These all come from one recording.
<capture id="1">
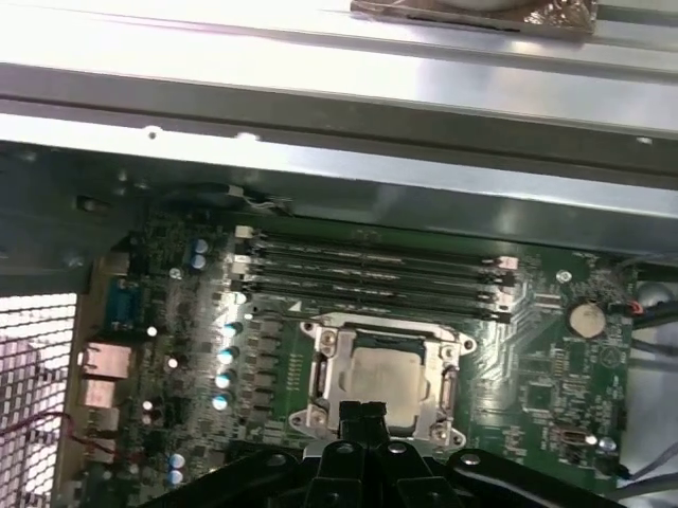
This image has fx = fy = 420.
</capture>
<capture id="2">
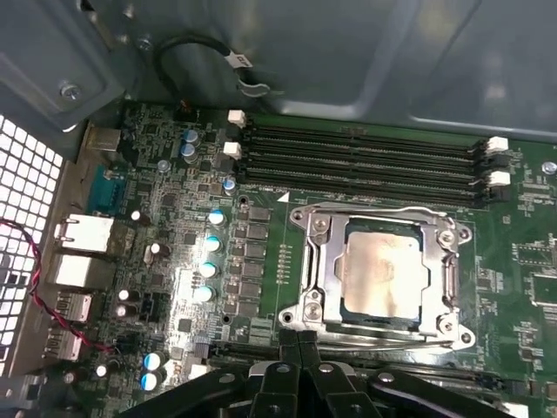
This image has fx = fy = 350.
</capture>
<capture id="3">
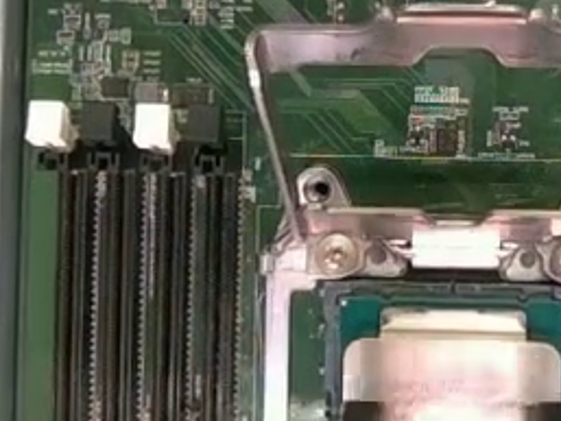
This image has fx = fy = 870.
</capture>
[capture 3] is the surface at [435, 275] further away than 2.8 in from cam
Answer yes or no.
Yes.

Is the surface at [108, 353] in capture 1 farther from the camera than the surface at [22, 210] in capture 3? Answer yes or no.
Yes.

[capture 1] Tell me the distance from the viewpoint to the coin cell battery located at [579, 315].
9.5 in.

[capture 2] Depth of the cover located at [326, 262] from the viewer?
7.3 in.

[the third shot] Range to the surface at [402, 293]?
6.6 in.

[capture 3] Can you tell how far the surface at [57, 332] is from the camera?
7.5 in.

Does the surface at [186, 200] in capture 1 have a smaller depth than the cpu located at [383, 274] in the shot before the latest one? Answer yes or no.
No.

